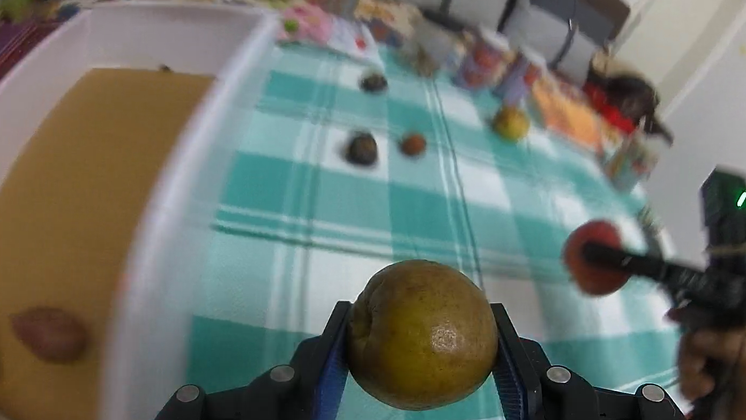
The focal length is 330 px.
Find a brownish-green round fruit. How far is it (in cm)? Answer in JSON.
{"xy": [423, 334], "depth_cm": 8.5}
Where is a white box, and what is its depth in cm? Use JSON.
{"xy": [155, 214], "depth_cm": 13.2}
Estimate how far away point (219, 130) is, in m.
0.198
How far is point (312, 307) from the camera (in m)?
0.247
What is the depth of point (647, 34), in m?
1.612
